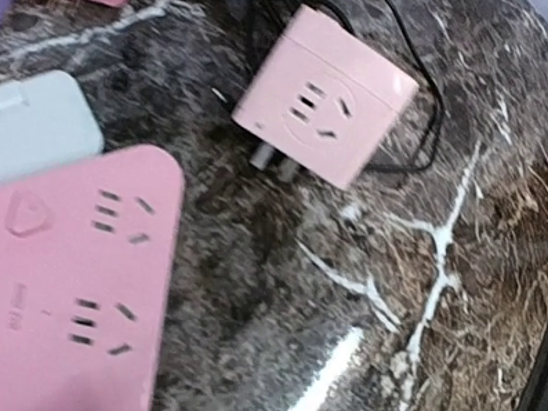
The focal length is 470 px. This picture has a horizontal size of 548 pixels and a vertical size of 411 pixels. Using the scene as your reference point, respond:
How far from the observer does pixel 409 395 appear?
8.98 inches

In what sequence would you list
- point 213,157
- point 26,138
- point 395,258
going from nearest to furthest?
point 26,138 < point 213,157 < point 395,258

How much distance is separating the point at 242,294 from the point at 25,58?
0.160 meters

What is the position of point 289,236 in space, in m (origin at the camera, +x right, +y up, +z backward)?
(0.007, -0.015, -0.233)

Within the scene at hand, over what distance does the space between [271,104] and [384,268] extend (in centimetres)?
11.0

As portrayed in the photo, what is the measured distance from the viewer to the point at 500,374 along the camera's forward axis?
0.851 ft

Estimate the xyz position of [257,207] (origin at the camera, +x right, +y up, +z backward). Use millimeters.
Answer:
(-8, -1, -232)

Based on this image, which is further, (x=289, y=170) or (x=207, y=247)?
(x=289, y=170)

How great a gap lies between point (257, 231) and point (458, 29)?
0.948ft

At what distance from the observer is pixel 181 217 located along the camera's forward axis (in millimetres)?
213

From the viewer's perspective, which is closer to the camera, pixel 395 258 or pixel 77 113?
pixel 77 113

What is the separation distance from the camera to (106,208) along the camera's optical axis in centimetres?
16.6

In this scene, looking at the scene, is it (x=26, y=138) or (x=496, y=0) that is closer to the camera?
(x=26, y=138)

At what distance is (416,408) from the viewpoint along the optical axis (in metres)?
0.227

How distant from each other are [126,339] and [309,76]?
0.414 ft

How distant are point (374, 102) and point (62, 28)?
0.166 metres

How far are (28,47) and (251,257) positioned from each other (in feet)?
0.515

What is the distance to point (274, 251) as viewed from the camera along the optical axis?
0.226 m

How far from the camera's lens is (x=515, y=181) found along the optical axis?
13.07 inches

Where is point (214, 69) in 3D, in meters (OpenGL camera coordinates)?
(-0.032, 0.075, -0.253)

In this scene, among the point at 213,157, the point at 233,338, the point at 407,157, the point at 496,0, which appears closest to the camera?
the point at 233,338

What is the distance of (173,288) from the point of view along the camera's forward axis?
7.85 inches

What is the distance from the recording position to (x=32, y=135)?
7.12 inches
